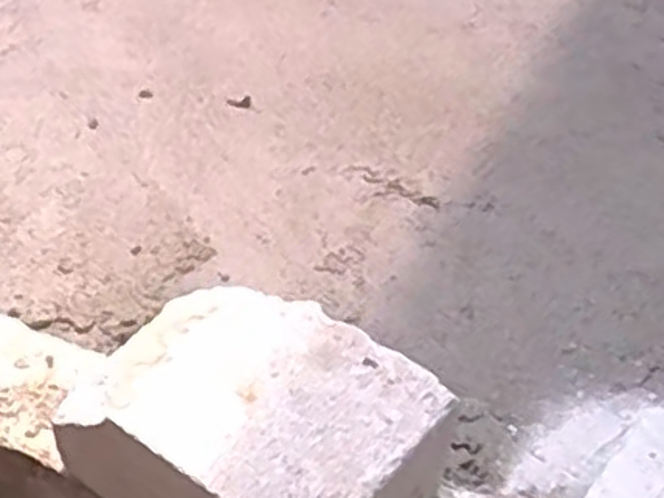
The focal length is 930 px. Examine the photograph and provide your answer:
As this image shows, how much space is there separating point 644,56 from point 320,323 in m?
0.74

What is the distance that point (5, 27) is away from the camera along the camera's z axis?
1121mm

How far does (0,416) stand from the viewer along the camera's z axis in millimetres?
618

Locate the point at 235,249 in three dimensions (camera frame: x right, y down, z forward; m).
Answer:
(-0.083, 0.000, 0.795)

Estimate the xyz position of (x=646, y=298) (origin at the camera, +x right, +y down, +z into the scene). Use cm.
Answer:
(25.7, 4.1, 78.3)

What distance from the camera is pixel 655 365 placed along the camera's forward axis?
0.72 meters

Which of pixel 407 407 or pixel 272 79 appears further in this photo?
pixel 272 79

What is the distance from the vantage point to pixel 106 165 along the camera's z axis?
886 mm

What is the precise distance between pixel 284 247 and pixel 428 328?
5.83 inches

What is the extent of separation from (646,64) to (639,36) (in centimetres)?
7.2

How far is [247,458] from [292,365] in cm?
6.9

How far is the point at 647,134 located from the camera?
3.262ft

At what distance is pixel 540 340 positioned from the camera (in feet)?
2.40

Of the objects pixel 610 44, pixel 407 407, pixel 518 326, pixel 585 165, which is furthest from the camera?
pixel 610 44

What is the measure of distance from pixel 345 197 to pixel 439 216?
0.289 feet

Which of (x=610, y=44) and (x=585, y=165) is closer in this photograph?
(x=585, y=165)

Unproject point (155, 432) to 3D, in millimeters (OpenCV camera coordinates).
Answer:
(-94, 97, 489)

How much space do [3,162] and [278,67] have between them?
0.33 meters

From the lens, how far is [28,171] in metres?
0.87

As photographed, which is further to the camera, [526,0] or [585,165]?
[526,0]

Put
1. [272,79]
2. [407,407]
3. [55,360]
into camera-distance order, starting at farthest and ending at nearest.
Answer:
[272,79], [55,360], [407,407]

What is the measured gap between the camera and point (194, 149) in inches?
35.98

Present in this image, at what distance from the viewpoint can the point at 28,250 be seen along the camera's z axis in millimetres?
785
